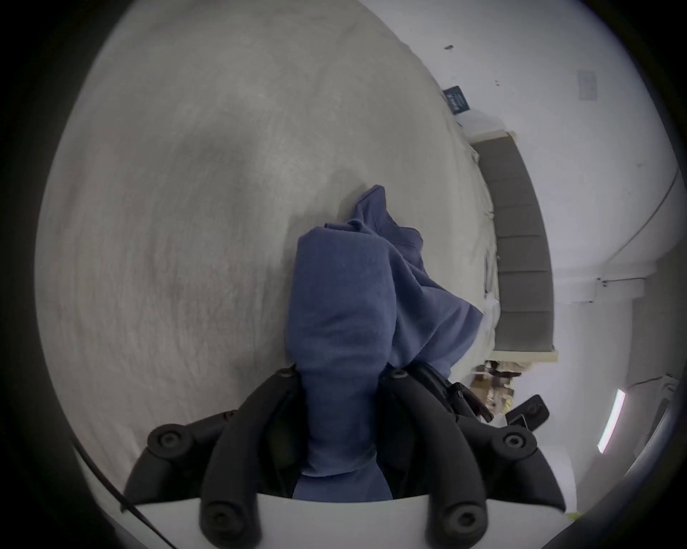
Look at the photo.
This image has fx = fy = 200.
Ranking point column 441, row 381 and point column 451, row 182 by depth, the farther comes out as point column 451, row 182.
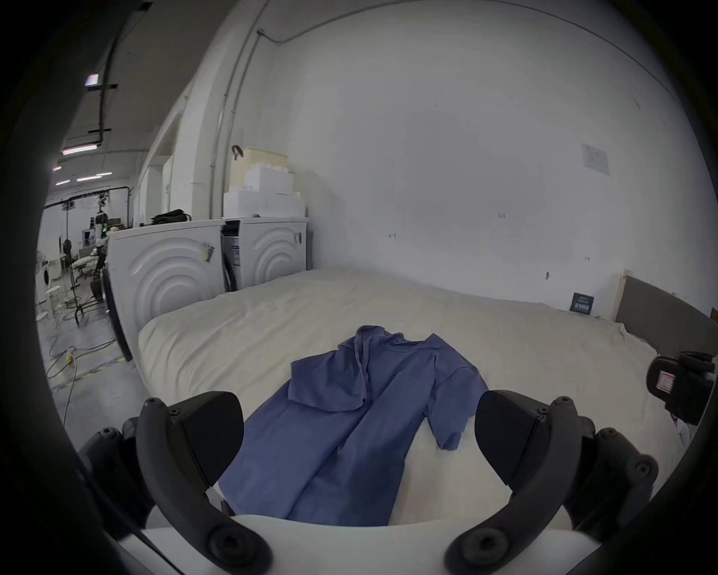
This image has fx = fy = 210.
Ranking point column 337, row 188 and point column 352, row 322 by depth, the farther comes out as point column 337, row 188.
